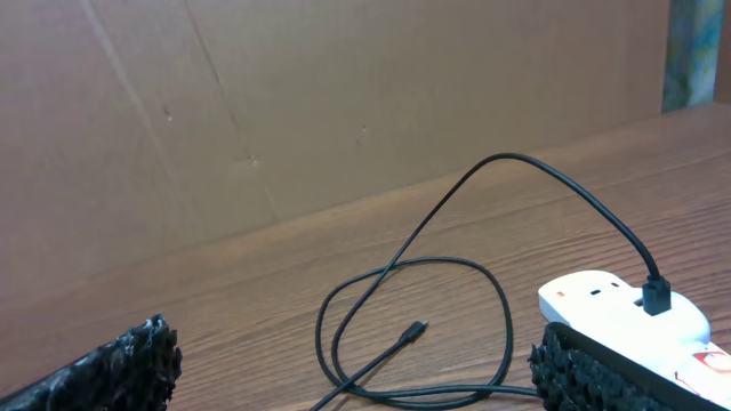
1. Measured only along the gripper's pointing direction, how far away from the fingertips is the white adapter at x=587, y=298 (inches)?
~6.3 inches.
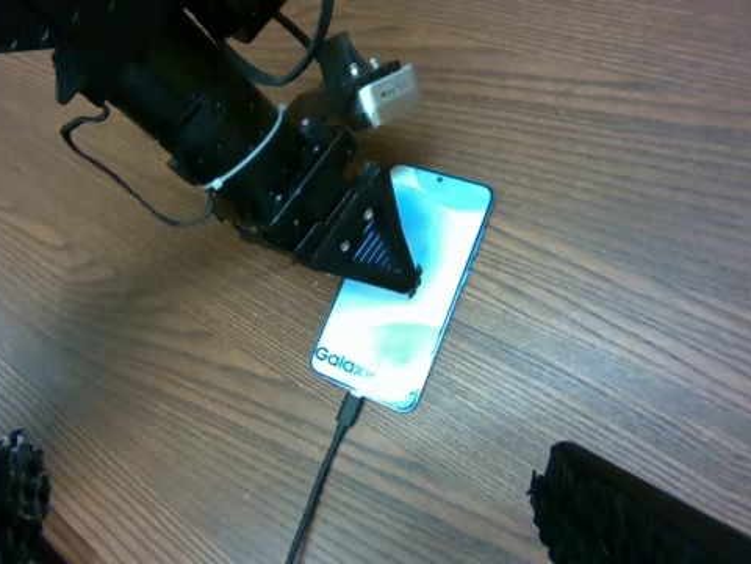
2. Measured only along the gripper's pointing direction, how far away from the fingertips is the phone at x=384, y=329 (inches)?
~8.8 inches.
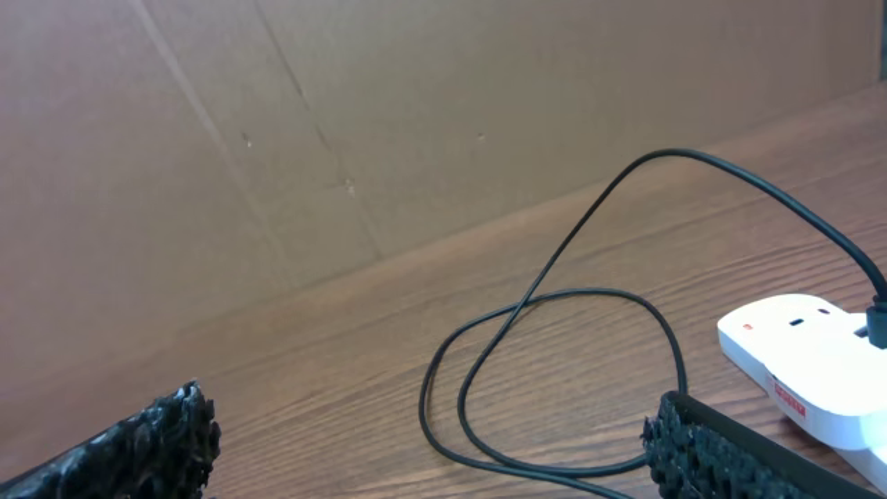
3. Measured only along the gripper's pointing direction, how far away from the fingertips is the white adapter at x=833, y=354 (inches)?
~4.0 inches.
